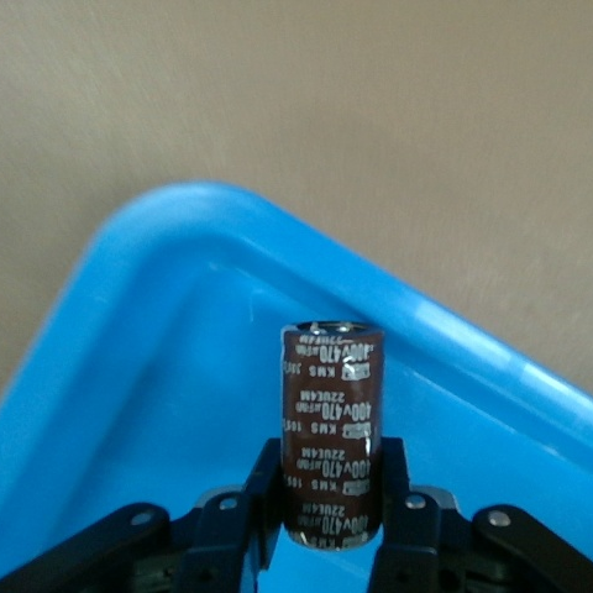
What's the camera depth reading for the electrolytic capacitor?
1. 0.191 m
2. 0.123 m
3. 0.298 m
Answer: 2
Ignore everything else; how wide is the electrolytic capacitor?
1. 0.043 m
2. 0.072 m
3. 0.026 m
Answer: 3
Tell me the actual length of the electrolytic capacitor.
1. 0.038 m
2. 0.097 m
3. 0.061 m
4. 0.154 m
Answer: 3
